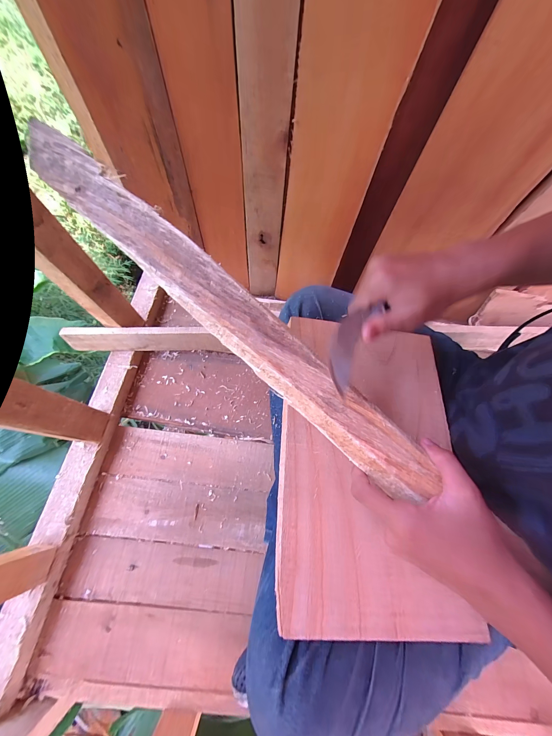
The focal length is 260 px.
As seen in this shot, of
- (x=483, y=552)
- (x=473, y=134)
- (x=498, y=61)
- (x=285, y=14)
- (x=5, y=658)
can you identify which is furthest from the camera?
(x=5, y=658)

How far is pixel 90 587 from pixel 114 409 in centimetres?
27.6

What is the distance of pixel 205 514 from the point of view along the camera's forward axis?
1.491ft

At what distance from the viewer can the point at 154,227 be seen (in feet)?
0.825

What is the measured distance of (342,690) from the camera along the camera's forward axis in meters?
0.219

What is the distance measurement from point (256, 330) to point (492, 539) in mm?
254

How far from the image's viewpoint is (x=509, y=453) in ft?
0.814

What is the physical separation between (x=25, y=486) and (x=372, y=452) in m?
1.170

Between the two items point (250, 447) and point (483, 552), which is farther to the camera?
point (250, 447)

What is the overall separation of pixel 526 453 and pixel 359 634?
21.8 centimetres

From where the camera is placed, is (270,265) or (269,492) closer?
(269,492)

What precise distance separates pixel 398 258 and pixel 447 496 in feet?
0.709

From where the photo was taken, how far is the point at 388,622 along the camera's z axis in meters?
0.232

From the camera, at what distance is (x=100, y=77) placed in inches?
11.47

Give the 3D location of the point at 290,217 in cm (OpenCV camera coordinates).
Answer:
(2.6, -26.1, 45.1)

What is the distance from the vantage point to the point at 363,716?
0.704 ft

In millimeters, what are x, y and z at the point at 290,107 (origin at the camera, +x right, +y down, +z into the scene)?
(16, -300, 299)

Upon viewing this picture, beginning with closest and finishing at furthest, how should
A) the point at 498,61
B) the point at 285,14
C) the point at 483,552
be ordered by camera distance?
the point at 483,552
the point at 285,14
the point at 498,61

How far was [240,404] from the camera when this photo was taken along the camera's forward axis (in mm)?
536

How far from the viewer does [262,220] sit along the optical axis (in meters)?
0.437

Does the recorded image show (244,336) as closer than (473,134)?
Yes

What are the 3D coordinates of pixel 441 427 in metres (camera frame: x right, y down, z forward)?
(0.204, 0.074, 0.320)

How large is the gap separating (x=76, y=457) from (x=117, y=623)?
0.258 metres
